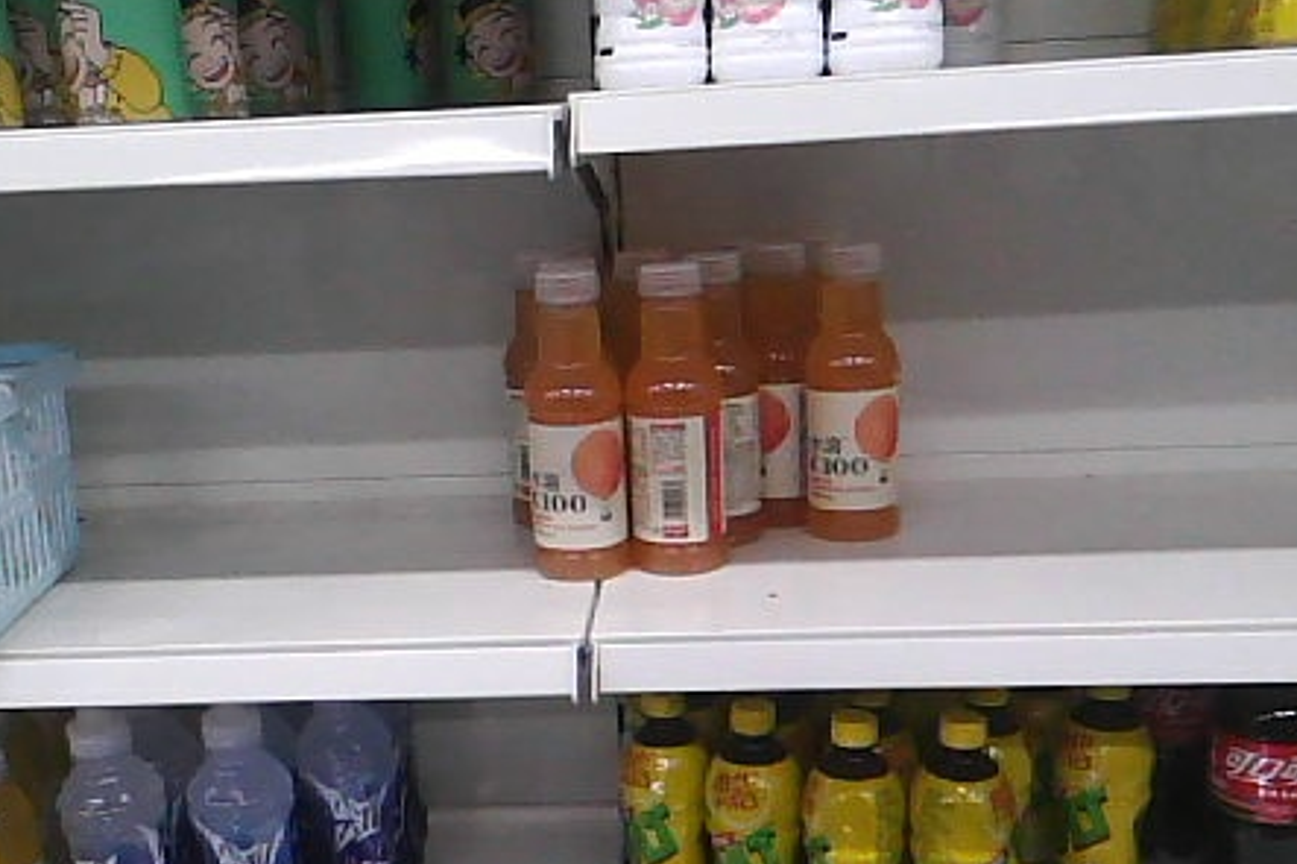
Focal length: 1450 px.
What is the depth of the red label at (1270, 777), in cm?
100.8
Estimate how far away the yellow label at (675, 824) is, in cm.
103.0
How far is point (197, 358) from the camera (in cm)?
116.3
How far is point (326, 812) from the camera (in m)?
1.049
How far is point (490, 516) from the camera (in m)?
1.101
